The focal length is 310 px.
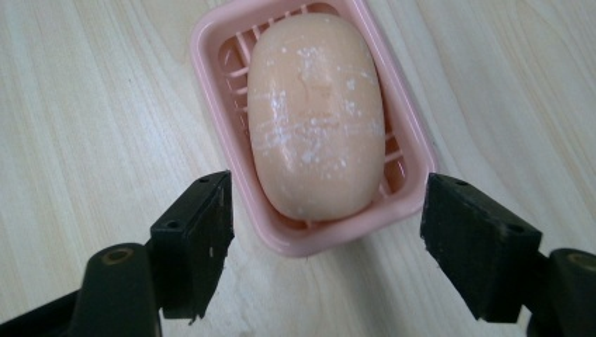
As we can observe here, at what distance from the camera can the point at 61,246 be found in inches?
6.75

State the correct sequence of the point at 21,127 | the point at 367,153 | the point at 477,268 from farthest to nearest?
the point at 21,127, the point at 367,153, the point at 477,268

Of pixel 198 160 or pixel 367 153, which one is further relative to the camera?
pixel 198 160

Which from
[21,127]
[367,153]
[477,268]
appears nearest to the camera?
[477,268]

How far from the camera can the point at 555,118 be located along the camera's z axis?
0.521ft

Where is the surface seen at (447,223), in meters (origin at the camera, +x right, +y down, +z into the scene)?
(0.042, 0.016, 0.085)

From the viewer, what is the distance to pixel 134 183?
0.562 ft

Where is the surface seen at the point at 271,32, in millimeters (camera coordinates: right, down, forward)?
(-11, -58, 131)

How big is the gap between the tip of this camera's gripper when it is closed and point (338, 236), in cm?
3.0

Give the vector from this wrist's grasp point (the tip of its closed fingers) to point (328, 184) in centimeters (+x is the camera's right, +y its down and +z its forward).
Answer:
(0.3, 0.0, 0.9)

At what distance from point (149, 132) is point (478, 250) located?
16.7 centimetres

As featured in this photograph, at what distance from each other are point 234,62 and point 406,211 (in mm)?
102

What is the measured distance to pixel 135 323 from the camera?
4.7 cm

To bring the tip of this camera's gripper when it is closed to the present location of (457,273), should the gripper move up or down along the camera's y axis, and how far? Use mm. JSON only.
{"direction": "down", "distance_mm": 21}

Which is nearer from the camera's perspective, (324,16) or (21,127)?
(324,16)

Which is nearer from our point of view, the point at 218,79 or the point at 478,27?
the point at 218,79

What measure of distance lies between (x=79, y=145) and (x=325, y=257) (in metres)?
0.154

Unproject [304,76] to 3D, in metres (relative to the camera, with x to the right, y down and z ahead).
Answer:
(0.003, -0.037, 0.124)

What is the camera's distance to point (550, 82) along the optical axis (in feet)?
0.526

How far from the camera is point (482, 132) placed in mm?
161

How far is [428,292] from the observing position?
156 millimetres

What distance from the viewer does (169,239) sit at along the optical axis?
0.065m

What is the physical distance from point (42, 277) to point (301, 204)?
0.159m

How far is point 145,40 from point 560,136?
0.234 metres

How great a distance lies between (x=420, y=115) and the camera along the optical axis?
16.3 centimetres

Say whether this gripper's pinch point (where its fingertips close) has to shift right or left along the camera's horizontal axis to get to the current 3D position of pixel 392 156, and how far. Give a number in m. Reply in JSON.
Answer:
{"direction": "right", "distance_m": 0.036}
